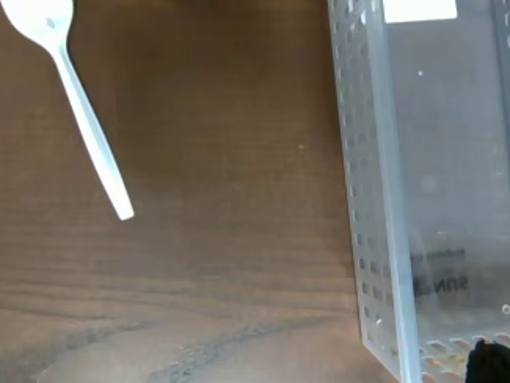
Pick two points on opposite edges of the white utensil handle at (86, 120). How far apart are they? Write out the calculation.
Actual span ≈ 10.4 cm
Endpoints: (56, 49), (127, 217)
Apparent span = √((127 − 56)² + (217 − 49)²) = 182 px
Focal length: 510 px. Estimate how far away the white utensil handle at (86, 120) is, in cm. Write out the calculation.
Distance from the camera = focal length × actual span ÷ apparent span = 510 × 10.4 ÷ 182 = 29.1 cm
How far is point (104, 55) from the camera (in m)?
0.294
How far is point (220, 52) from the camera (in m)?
0.300
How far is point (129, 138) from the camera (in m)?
0.293
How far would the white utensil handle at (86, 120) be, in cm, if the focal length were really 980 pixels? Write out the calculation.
Distance from the camera = focal length × actual span ÷ apparent span = 980 × 10.4 ÷ 182 = 56.0 cm
